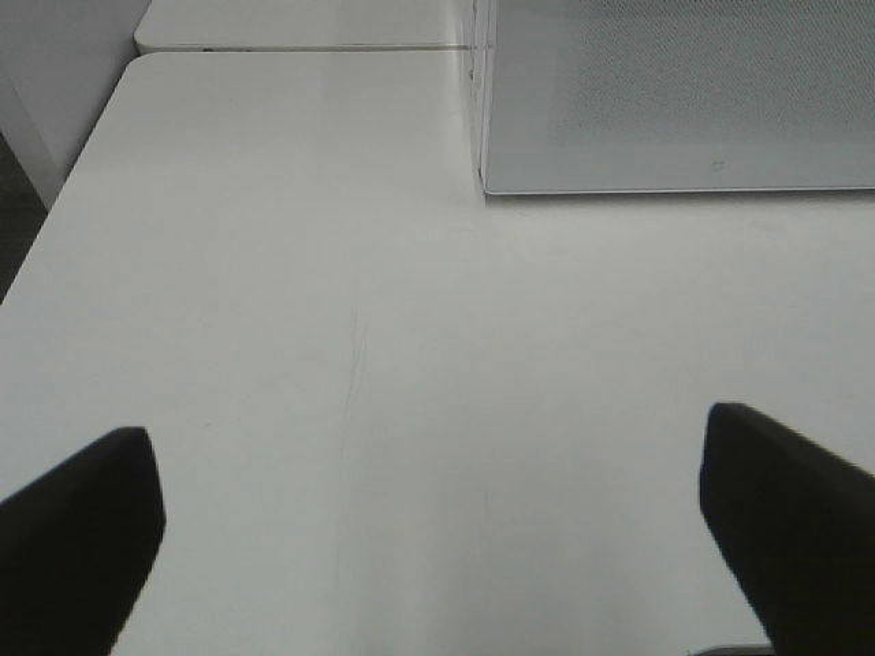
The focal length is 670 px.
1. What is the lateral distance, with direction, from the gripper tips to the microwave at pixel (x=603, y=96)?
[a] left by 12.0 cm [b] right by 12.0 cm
b
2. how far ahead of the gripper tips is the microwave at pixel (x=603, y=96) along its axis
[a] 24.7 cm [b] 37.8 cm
b
